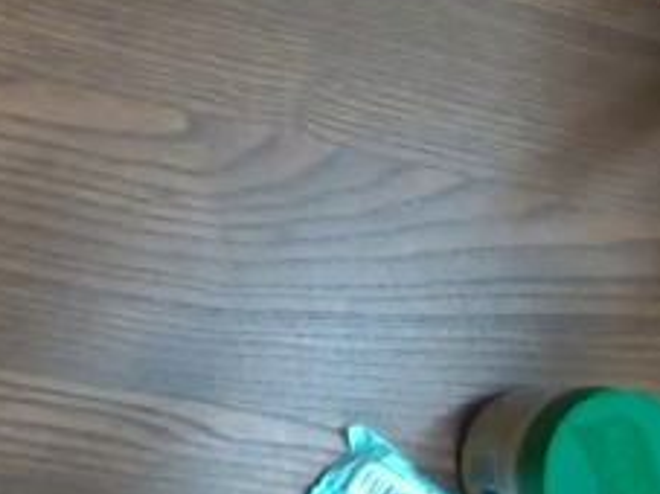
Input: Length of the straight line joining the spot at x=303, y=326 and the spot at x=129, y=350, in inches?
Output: Around 3.0 inches
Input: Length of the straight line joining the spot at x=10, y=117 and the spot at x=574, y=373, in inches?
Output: Around 10.8 inches
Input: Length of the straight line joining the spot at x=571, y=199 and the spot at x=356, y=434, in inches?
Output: Around 6.0 inches
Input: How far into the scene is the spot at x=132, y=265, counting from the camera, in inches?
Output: Around 15.7 inches
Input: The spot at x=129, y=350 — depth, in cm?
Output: Around 39.3 centimeters
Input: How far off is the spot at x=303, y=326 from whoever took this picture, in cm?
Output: Around 41.1 centimeters
